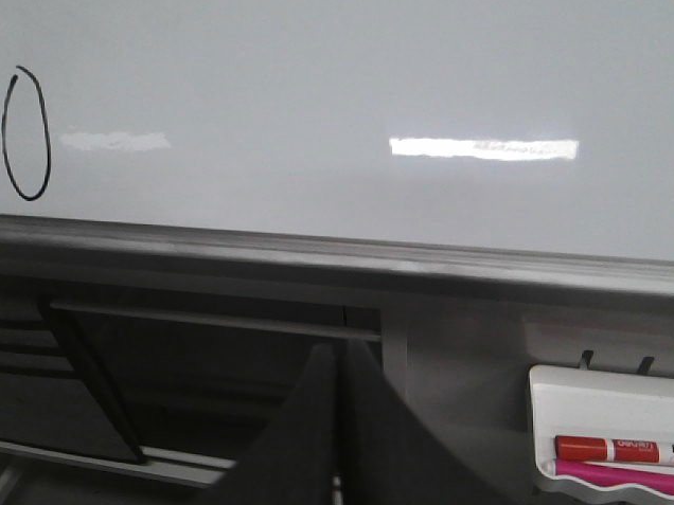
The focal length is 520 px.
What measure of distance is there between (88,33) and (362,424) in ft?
1.069

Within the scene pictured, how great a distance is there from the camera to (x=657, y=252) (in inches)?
10.66

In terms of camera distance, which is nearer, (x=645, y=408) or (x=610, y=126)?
(x=610, y=126)

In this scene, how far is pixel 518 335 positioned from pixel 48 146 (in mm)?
343

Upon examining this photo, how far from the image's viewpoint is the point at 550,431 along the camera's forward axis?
0.369 metres

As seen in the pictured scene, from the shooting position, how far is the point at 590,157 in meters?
0.267

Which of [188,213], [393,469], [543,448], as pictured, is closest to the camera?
[393,469]

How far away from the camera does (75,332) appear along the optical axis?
0.492 meters

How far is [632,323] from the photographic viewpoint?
1.075ft

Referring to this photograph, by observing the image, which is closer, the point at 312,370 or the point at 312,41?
the point at 312,370

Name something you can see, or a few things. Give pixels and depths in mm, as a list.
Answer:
- white holder [592, 404]: 378 mm

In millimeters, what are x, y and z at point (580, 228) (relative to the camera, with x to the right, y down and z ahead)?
(129, -13, 276)

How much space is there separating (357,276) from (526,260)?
9.5cm

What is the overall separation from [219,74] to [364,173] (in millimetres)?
103

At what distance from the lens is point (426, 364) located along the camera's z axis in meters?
0.411

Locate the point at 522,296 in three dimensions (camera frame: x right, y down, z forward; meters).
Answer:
(0.106, 0.025, 0.298)

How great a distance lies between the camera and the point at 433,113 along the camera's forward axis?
28.0 cm

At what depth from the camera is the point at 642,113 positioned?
0.845 feet
